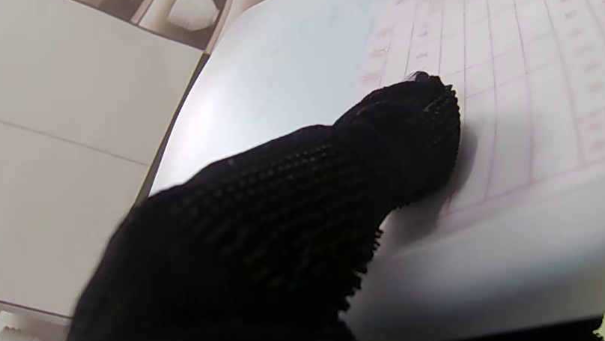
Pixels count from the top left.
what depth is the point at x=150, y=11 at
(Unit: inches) 30 inches
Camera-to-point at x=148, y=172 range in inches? 26 inches
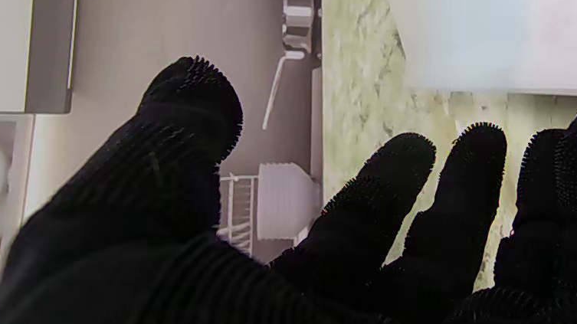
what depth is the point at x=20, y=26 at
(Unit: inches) 22 inches
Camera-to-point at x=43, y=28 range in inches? 22 inches
